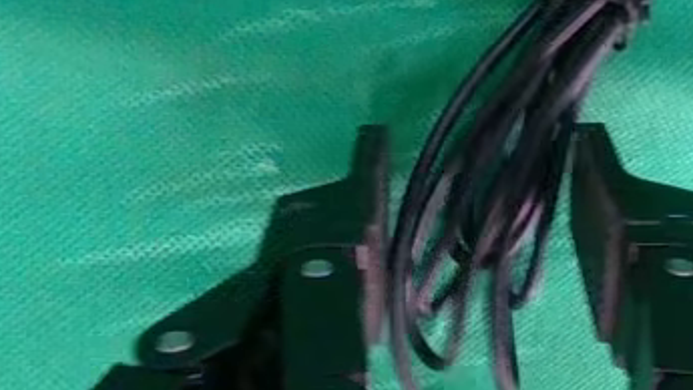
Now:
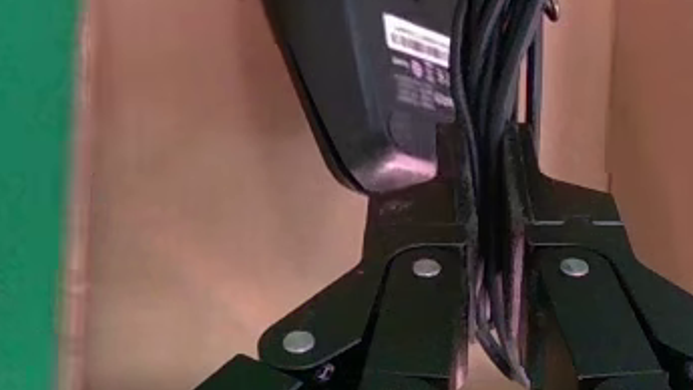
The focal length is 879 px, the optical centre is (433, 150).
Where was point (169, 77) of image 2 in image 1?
out of view
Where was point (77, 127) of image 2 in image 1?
out of view
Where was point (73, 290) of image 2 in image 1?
out of view
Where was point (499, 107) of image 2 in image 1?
moved
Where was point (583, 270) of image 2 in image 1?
on the gripper
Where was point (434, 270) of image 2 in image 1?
on the gripper
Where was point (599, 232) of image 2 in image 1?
on the gripper
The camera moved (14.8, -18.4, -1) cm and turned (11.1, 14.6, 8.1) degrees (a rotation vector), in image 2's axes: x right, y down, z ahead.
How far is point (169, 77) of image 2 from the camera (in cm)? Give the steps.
Same point in image 1: out of view, so can't triangulate
Depth by eye: about 21.5 cm
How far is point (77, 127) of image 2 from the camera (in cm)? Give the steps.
Same point in image 1: out of view, so can't triangulate
Depth by eye: about 20.6 cm
